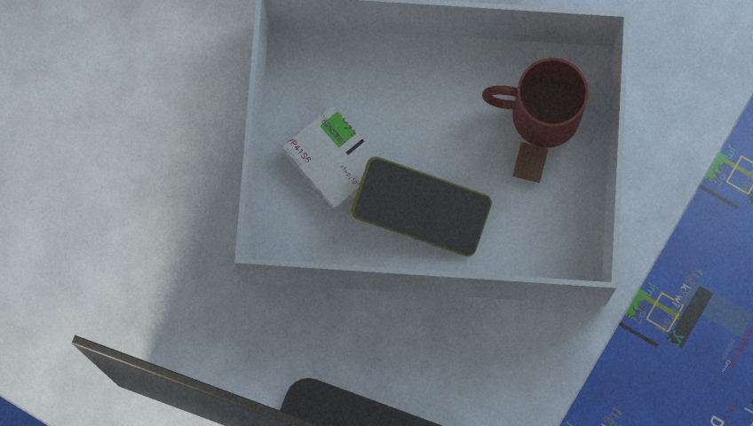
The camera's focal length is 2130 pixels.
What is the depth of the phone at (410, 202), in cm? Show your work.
Actual span ≈ 14.7 cm
Edges: (360, 185), (483, 227)
Span in the image = sqrt((483 - 360)^2 + (227 - 185)^2) = 130 px
Depth = focal length * actual span / span in the image = 2130 * 14.7 / 130 = 240.9 cm
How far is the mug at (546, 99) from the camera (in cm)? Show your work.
Actual span ≈ 8.3 cm
Edges: (521, 75), (576, 128)
Span in the image = sqrt((576 - 521)^2 + (128 - 75)^2) = 76 px
Depth = focal length * actual span / span in the image = 2130 * 8.3 / 76 = 232.6 cm
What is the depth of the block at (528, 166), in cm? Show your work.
Actual span ≈ 3.8 cm
Edges: (526, 178), (534, 146)
Span in the image = sqrt((534 - 526)^2 + (178 - 146)^2) = 33 px
Depth = focal length * actual span / span in the image = 2130 * 3.8 / 33 = 245.3 cm
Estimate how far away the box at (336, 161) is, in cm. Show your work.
Actual span ≈ 8.9 cm
Edges: (306, 126), (358, 187)
Span in the image = sqrt((358 - 306)^2 + (187 - 126)^2) = 80 px
Depth = focal length * actual span / span in the image = 2130 * 8.9 / 80 = 237.0 cm
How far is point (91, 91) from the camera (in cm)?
239.3
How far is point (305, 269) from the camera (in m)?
2.239
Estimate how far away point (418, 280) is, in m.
2.256
